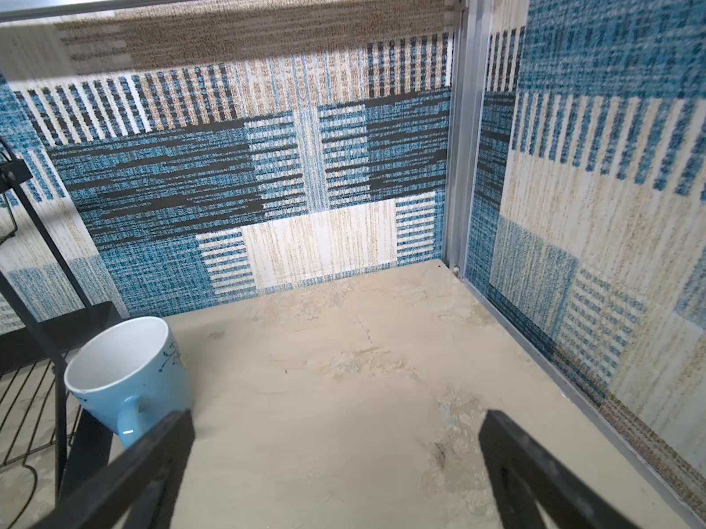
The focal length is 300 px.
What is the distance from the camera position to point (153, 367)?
246 millimetres

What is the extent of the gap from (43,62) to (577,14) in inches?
22.62

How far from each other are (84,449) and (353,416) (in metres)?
0.23

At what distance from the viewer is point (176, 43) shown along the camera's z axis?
35.5cm

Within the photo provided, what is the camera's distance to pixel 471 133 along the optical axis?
1.472 feet

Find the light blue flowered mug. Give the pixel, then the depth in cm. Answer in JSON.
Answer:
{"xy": [154, 386], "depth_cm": 24.9}

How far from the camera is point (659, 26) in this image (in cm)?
22.9

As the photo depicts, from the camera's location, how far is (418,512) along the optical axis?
241mm

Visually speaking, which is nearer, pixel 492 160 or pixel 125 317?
pixel 492 160

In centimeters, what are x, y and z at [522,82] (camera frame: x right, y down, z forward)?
(19.4, -19.6, 35.6)

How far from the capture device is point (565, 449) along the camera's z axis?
27.2 cm

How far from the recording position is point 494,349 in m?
0.37

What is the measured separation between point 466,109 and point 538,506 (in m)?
0.46

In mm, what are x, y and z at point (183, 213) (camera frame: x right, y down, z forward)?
(-255, -72, 438)

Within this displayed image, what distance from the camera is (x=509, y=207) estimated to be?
1.367 feet

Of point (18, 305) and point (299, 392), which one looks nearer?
point (18, 305)

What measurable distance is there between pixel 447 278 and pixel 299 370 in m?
0.27
